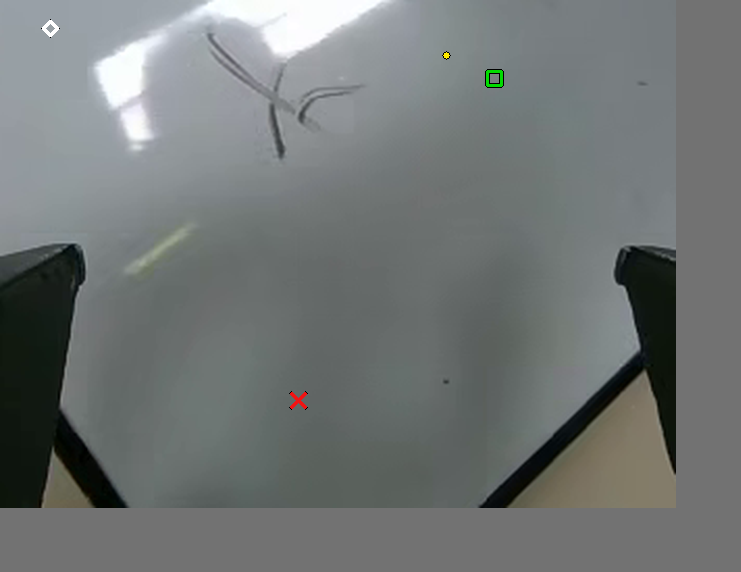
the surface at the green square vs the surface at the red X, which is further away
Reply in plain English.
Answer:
The surface at the green square is the farther one.
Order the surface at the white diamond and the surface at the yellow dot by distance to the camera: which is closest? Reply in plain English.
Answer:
It's the surface at the white diamond.
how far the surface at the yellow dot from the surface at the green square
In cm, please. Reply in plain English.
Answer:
The distance is about 1.3 centimetres.
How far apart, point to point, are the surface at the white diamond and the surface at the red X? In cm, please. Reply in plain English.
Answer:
Approximately 8.8 centimetres.
